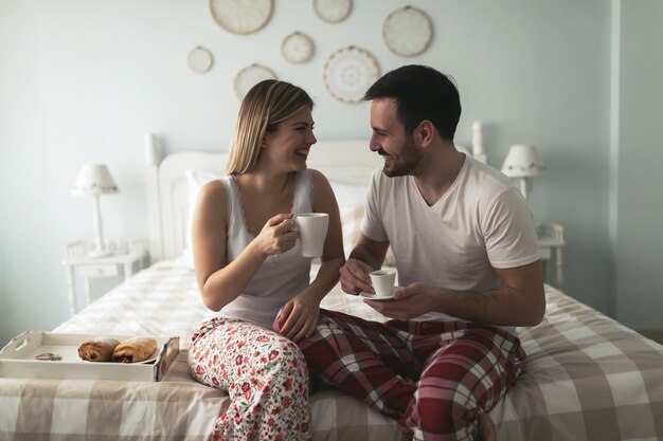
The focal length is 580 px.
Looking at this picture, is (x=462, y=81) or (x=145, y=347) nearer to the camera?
(x=145, y=347)

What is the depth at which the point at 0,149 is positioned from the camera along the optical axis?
3242mm

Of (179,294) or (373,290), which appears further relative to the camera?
(179,294)

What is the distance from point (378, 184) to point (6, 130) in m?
2.57

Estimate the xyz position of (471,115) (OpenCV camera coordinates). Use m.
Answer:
(0.79, -0.59, 3.23)

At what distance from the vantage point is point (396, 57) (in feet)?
10.5

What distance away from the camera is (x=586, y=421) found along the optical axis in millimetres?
1267

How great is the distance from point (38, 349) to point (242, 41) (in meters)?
2.14

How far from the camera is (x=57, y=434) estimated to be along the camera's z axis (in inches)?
49.8

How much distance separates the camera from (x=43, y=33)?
3195mm

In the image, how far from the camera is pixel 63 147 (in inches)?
127

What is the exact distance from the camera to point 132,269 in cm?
331

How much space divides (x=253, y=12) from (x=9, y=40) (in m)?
1.37

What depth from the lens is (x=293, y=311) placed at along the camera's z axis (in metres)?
1.33

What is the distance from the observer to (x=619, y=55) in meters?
3.06

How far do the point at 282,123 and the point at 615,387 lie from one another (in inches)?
40.1

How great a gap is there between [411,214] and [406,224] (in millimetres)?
31

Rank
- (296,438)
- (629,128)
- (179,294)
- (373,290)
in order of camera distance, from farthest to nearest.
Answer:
1. (629,128)
2. (179,294)
3. (373,290)
4. (296,438)

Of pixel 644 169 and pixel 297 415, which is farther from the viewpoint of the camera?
pixel 644 169

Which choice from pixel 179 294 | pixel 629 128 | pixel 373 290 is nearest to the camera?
pixel 373 290

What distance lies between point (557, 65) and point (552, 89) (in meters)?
0.13

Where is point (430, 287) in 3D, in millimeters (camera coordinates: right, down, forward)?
(224, 151, 1302)

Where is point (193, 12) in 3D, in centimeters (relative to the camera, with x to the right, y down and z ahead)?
(-76, -115, 317)
